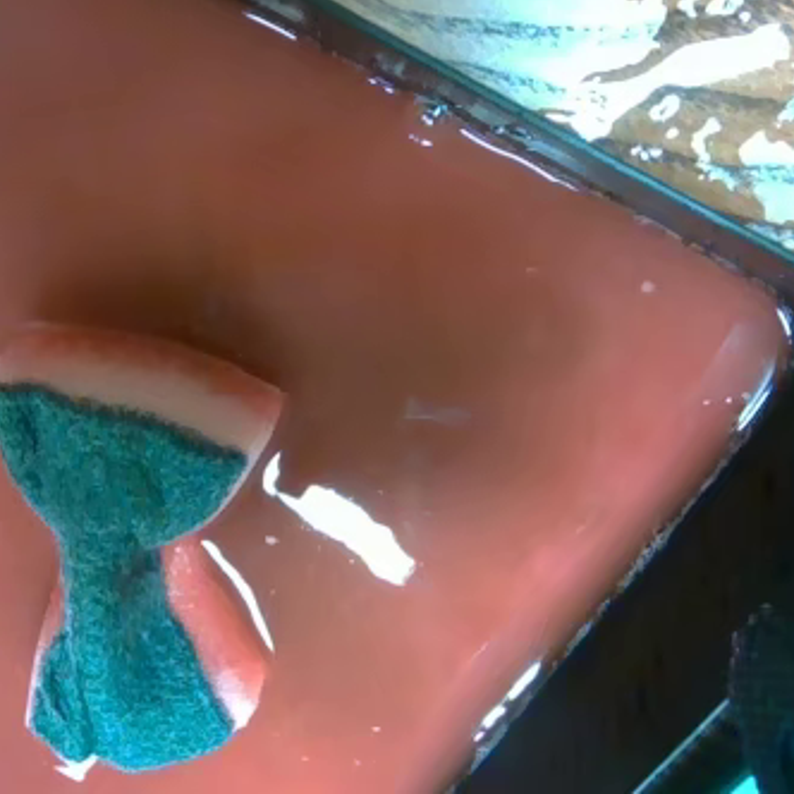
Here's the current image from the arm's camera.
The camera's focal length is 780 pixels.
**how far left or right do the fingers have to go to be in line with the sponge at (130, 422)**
Left 4.1 cm

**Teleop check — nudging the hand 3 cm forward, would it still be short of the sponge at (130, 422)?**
Yes

